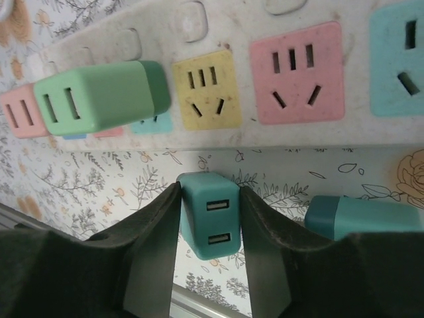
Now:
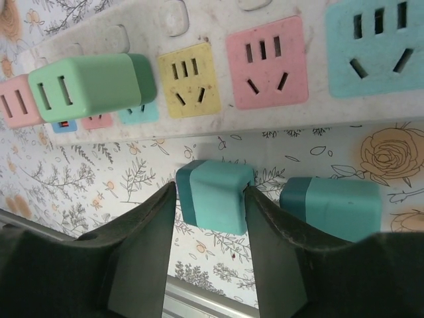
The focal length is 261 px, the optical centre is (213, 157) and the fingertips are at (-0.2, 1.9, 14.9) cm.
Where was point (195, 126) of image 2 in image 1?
[212, 140]
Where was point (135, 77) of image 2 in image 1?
[148, 87]
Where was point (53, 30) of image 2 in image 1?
[62, 31]
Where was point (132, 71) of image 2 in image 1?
[145, 80]
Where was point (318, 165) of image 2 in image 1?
[347, 183]
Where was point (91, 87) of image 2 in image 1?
[100, 100]
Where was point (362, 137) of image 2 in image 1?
[400, 156]
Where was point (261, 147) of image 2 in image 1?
[282, 161]
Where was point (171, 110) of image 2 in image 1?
[186, 122]
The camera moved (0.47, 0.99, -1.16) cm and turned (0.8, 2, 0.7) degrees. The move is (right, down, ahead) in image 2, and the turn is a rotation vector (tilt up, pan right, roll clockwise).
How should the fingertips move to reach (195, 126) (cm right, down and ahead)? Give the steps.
Match in image 1: (212, 140)
Lens distortion: small
Corrected for the turn = (212, 140) rotated by (-0.8, -2, -0.7) degrees = (203, 144)
Shift in y = 144 - 126 = 18 px
Pixels from centre = 144 - 157 = -13 px
Depth = (focal length * move down - pixels from centre * move ahead) / shift = (261 * 0.99 - (-13) * (-1.16)) / 18 = (258.39 - 15.08) / 18 = 243.31 / 18 = 13.5 cm
Right of the camera = (x - centre x) * depth / focal length = (195 - 213) * 13.5 / 261 = -0.9 cm
Down from the camera = (y - centre y) * depth / focal length = (126 - 157) * 13.5 / 261 = -1.6 cm
From the fingertips = (right, down, depth) - fingertips = (-0.9, -1.6, 13.5) - (-0.2, 1.9, 14.9) = (-0.7, -3.5, -1.4) cm
Is that point where the fingertips would close? no
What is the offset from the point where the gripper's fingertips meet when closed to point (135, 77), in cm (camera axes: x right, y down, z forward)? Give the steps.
Match in image 1: (148, 87)
Lens distortion: small
Corrected for the turn = (148, 87) rotated by (-0.8, -2, -0.7) degrees = (138, 91)
Shift in y = 91 - 77 = 14 px
Pixels from centre = 91 - 157 = -66 px
Depth = (focal length * move down - pixels from centre * move ahead) / shift = (261 * 0.99 - (-66) * (-1.16)) / 14 = (258.39 - 76.56) / 14 = 181.83 / 14 = 13.0 cm
Right of the camera = (x - centre x) * depth / focal length = (135 - 213) * 13.0 / 261 = -3.9 cm
Down from the camera = (y - centre y) * depth / focal length = (77 - 157) * 13.0 / 261 = -4.0 cm
From the fingertips = (right, down, depth) - fingertips = (-3.9, -4.0, 13.0) - (-0.2, 1.9, 14.9) = (-3.7, -5.9, -1.9) cm
Is that point where the fingertips would close? no
